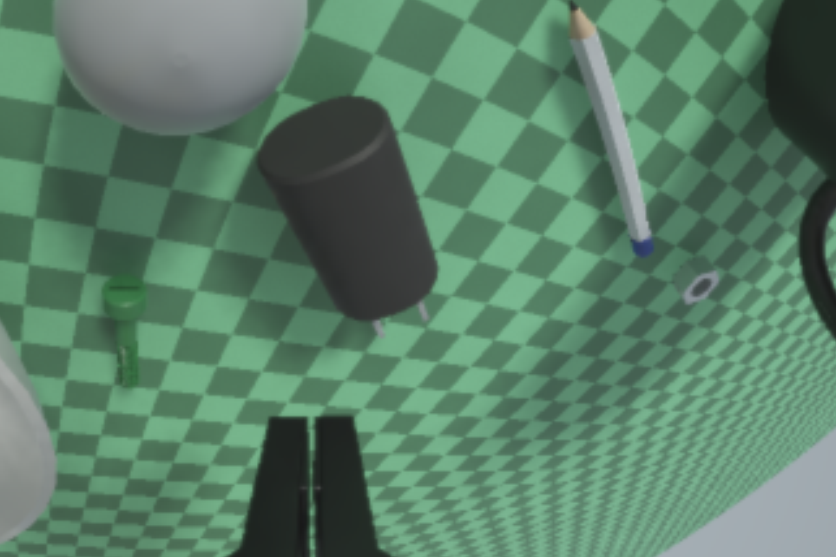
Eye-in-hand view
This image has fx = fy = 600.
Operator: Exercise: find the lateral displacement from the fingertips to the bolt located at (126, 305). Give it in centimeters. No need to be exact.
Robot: Left by 5 centimeters
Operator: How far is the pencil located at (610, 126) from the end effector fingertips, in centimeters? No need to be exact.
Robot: About 11 centimeters
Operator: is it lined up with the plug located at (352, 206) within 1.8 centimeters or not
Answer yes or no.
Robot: No
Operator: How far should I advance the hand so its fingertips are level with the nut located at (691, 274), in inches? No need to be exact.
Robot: About 4 inches
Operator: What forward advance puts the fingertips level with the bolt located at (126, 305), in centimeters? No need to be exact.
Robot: About 4 centimeters
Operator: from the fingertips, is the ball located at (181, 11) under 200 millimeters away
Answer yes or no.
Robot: Yes
